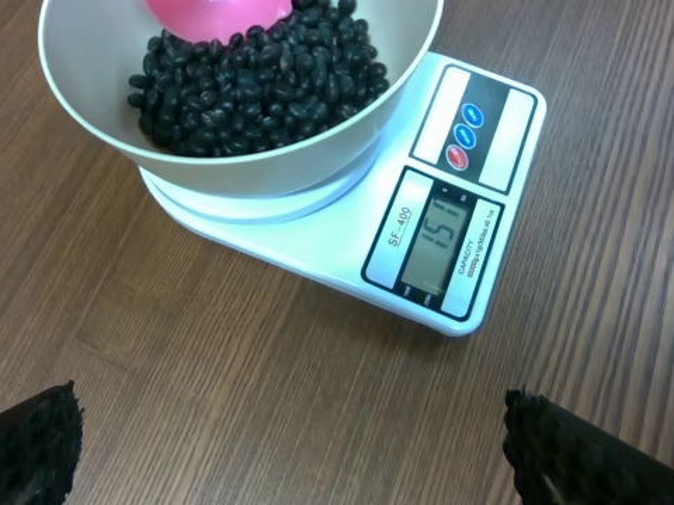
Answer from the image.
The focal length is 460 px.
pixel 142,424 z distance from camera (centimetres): 22.3
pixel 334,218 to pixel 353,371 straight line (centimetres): 7.8
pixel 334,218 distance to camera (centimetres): 23.4
